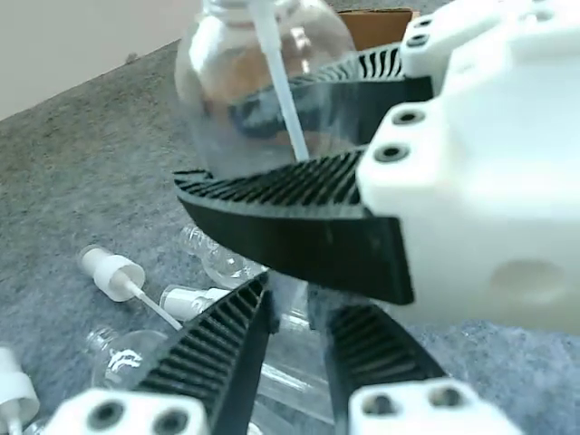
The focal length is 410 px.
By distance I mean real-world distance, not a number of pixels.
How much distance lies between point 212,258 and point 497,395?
6.38 inches

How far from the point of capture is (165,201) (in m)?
0.287

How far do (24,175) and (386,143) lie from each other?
0.335m

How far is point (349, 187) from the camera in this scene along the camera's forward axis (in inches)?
3.27

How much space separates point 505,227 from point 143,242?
0.235 m

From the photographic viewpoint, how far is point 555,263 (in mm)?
65

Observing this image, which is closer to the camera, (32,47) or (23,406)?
(23,406)

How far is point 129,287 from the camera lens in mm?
220

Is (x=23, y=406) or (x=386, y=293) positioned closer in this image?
(x=386, y=293)

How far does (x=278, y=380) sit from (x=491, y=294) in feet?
0.463

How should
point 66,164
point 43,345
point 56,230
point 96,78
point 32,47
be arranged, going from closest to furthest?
point 43,345, point 56,230, point 66,164, point 32,47, point 96,78

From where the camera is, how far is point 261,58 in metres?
0.102

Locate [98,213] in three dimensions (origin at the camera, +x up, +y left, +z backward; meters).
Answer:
(0.002, 0.133, -0.285)

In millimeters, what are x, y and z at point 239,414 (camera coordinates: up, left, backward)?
(-45, 11, -93)

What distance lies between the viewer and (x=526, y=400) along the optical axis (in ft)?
0.573

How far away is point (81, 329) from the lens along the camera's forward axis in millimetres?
223

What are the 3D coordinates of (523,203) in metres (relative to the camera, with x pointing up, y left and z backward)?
(0.002, -0.037, -0.064)

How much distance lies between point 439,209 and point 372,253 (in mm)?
14

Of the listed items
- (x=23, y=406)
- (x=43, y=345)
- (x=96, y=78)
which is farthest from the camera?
(x=96, y=78)

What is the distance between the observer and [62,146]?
0.345 meters

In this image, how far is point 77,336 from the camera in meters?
0.220

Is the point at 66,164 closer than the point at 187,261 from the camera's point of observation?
No

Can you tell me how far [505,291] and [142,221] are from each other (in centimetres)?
24.6
